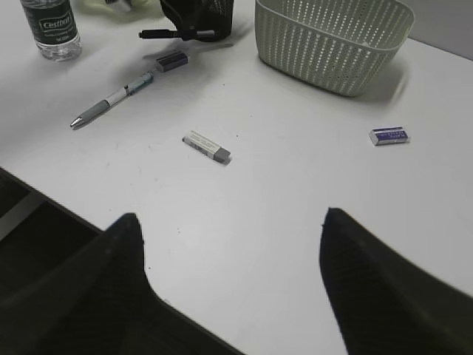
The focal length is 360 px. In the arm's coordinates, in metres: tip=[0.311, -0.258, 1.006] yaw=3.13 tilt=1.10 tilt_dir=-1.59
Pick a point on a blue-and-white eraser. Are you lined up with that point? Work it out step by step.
Blue-and-white eraser: pixel (396, 134)
Where the gripper would land if lowered straight down: below the image
Error right in the image ≈ 0.220 m
Error up in the image ≈ 0.261 m
Image right, in the arm's axes = (cos(yaw), sin(yaw)) = (cos(3.13), sin(3.13)) = (-1.000, 0.012)
Image up, in the arm's axes = (-sin(yaw), cos(yaw)) = (-0.012, -1.000)
Move = error right × image right + error up × image up = 0.220 × (-1.000, 0.012) + 0.261 × (-0.012, -1.000) = (-0.223, -0.258) m
Goal = tip + move = (0.311, -0.258) + (-0.223, -0.258) = (0.088, -0.516) m
Distance to move = √((-0.223)² + (-0.258)²) = 0.341 m
Lined up (within 0.02 m)? 0.341 ≥ 0.02, so no
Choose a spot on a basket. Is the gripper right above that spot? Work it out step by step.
Basket: pixel (334, 44)
Where the gripper would land if lowered straight down: below the image
Error right in the image ≈ 0.135 m
Error up in the image ≈ 0.344 m
Image right, in the arm's axes = (cos(yaw), sin(yaw)) = (cos(3.13), sin(3.13)) = (-1.000, 0.012)
Image up, in the arm's axes = (-sin(yaw), cos(yaw)) = (-0.012, -1.000)
Move = error right × image right + error up × image up = 0.135 × (-1.000, 0.012) + 0.344 × (-0.012, -1.000) = (-0.139, -0.342) m
Goal = tip + move = (0.311, -0.258) + (-0.139, -0.342) = (0.172, -0.600) m
Distance to move = √((-0.139)² + (-0.342)²) = 0.369 m
Lined up (within 0.02 m)? 0.369 ≥ 0.02, so no
